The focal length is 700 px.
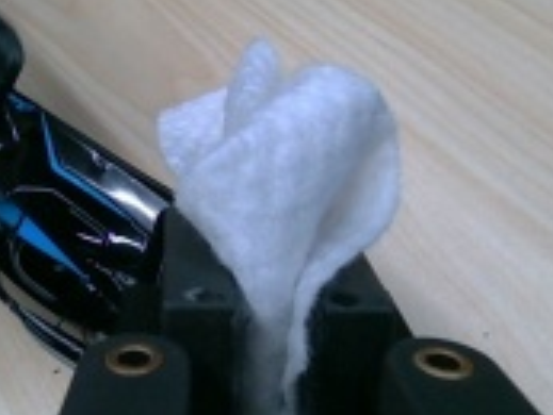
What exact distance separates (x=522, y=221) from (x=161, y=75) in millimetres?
126

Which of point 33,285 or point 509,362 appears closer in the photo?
point 33,285

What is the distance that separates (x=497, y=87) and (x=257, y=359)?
0.170 m

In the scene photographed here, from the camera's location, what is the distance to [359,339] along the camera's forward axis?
78mm

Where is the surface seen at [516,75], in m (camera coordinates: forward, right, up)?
(0.231, 0.075, 0.042)

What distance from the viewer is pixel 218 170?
3.53 inches

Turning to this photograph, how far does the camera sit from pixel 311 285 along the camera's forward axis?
8.7 cm

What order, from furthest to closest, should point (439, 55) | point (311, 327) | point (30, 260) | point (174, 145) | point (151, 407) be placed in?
1. point (439, 55)
2. point (30, 260)
3. point (174, 145)
4. point (311, 327)
5. point (151, 407)

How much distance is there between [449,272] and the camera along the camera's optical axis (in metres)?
0.190

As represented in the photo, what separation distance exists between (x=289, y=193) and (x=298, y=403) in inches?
1.01

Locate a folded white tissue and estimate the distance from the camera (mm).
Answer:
[302,183], 89 mm

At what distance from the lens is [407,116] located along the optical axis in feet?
0.735

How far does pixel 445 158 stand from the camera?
0.700 feet

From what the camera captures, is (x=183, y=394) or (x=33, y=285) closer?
(x=183, y=394)

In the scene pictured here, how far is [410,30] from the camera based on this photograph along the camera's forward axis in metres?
0.248

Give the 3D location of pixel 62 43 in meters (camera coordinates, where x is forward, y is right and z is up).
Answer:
(0.257, -0.082, 0.063)

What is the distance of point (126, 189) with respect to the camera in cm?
14.4

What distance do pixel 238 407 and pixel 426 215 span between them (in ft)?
0.429
